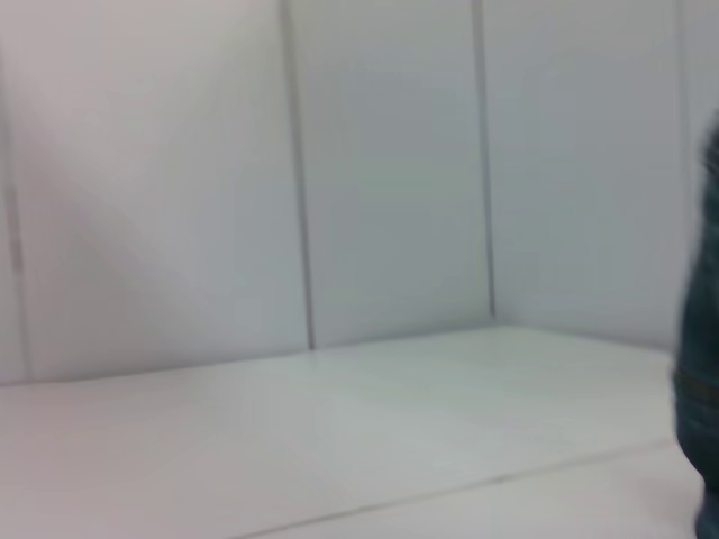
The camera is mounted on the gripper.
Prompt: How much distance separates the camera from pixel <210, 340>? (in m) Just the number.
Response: 1.023

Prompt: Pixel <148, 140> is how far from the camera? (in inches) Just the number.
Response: 38.5

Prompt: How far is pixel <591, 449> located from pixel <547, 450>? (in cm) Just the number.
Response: 3.4

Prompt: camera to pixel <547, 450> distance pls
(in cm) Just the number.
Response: 55.0

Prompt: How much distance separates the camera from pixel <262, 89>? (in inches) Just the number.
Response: 41.0

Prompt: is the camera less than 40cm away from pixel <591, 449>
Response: nope

